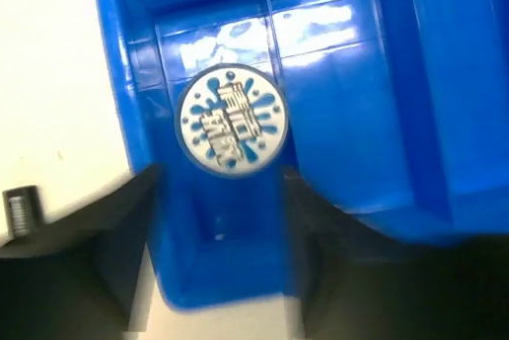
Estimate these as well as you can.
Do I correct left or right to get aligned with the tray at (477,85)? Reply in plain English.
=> Right, I think.
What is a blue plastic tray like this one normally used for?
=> It is used for holding and organizing items.
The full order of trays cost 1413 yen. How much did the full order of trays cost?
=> 1413 yen
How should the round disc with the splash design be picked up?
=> Grip it gently by its edges so the printed face doesn't get scratched.
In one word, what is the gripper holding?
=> Nothing
